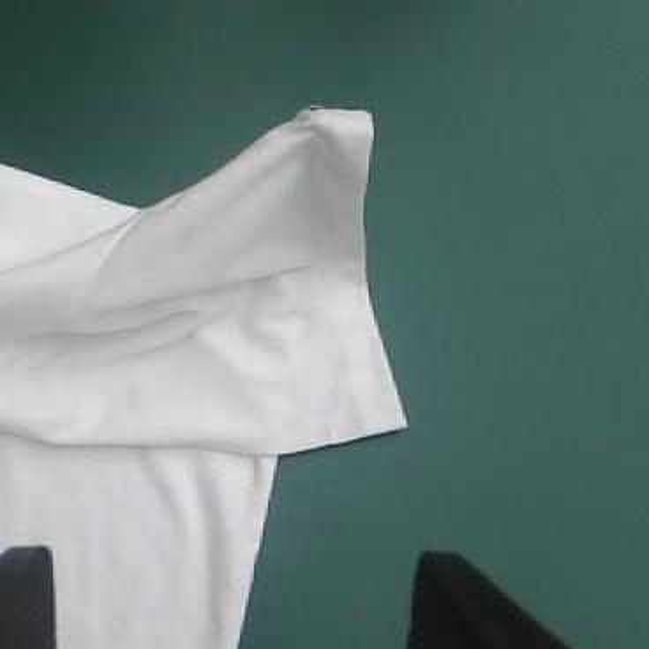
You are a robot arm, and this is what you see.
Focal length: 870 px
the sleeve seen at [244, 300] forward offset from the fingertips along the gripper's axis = 0.289 meters
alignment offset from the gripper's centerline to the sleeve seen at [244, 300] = 0.007 meters right; 0.034 meters down
